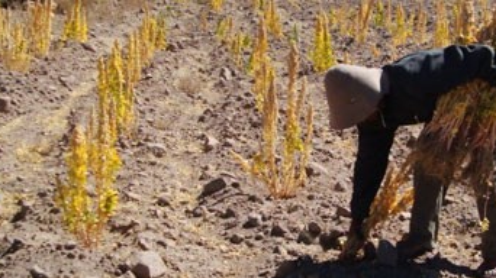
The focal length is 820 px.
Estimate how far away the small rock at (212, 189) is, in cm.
450.0
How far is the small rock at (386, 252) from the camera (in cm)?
350.2
